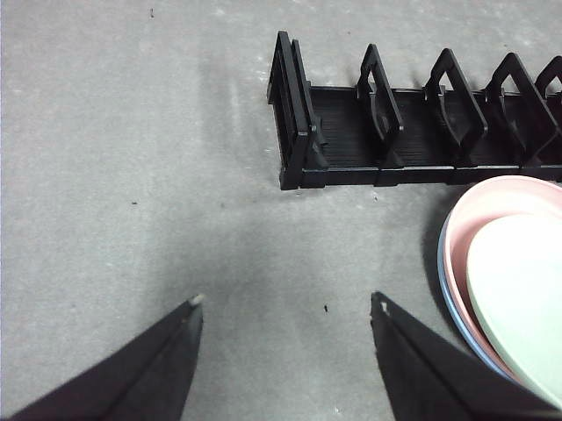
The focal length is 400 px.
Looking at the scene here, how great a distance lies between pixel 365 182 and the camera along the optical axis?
38.7 centimetres

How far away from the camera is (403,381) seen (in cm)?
9.5

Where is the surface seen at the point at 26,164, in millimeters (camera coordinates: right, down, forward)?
(-220, -39, 337)

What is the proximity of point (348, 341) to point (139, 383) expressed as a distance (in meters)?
0.25

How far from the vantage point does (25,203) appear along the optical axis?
1.049 feet

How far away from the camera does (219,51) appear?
1.462ft

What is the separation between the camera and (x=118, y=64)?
410mm

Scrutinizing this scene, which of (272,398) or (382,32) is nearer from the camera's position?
(272,398)

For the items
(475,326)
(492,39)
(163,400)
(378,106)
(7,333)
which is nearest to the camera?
(163,400)

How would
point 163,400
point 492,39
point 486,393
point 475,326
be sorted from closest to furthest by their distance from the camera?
point 486,393
point 163,400
point 475,326
point 492,39

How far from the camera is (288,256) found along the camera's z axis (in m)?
0.34

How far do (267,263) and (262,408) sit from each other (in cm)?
10.7

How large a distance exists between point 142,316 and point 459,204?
0.28m

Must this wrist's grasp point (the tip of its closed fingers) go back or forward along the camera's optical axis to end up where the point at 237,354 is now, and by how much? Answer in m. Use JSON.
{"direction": "forward", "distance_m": 0.168}

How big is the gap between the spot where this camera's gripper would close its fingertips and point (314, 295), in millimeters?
206

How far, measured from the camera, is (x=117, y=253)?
31.3 cm

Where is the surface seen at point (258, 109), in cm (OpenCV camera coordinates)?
(-3.0, -10.6, 41.3)

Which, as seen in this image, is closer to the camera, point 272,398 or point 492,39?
point 272,398

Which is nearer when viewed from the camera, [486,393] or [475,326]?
[486,393]

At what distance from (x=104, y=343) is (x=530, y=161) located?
418 millimetres

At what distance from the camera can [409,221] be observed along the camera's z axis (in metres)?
0.38

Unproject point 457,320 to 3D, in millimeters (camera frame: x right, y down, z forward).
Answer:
(135, 88, 320)

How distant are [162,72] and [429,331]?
1.308 feet

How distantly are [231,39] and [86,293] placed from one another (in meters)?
0.32

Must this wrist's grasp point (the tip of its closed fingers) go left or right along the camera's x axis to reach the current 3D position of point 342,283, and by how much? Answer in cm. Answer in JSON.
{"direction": "right", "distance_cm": 4.4}

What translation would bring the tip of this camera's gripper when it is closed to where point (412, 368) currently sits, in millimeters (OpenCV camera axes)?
(27, 6, -34)

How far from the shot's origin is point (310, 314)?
12.42 inches
